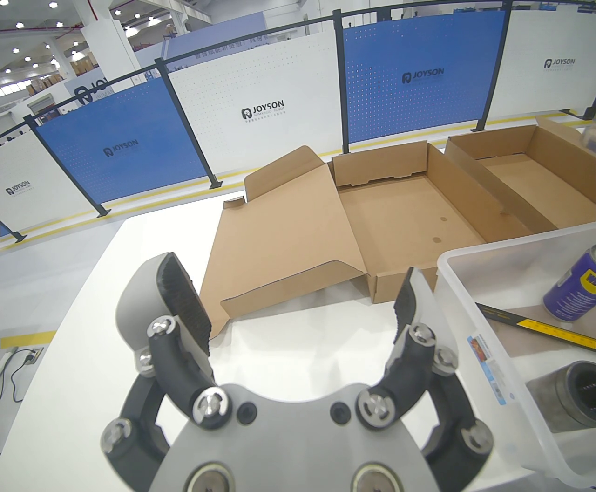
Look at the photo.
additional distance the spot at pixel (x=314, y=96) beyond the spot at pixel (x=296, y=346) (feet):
6
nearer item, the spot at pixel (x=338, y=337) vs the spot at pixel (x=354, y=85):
spot at pixel (x=338, y=337)
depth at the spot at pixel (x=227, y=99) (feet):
6
